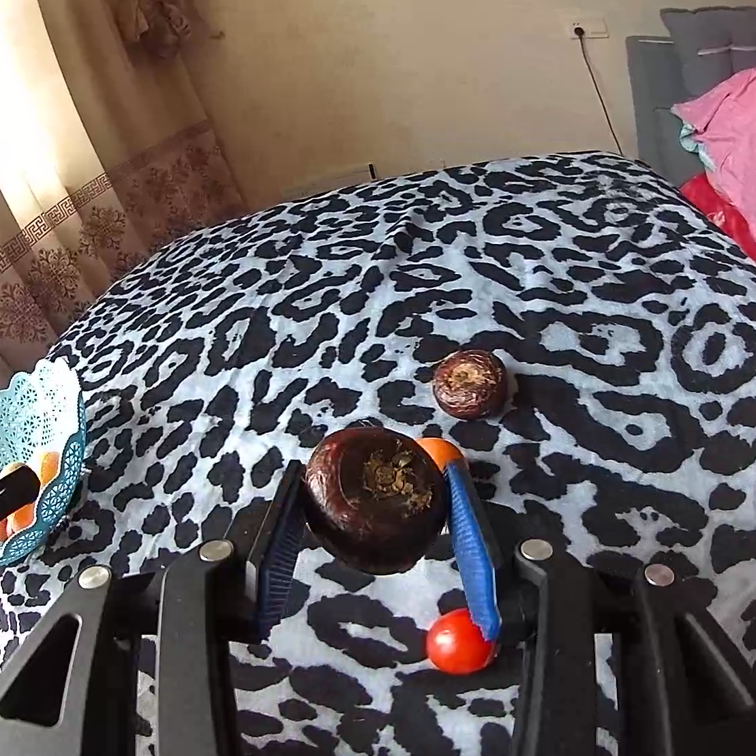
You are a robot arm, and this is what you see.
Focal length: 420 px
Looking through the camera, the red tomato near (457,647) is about 12.7 centimeters away.
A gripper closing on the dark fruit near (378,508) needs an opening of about 4.1 centimeters.
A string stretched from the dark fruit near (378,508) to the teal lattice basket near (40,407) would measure 40.3 centimeters.
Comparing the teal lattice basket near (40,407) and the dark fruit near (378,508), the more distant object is the teal lattice basket.
